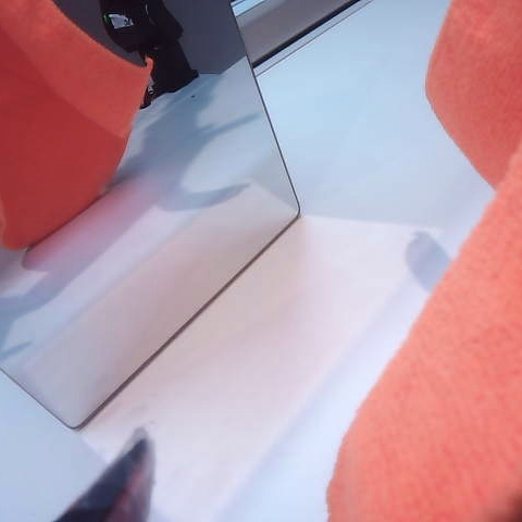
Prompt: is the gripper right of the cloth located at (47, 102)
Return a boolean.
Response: True

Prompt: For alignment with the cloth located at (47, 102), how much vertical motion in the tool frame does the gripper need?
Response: Up 40 mm.

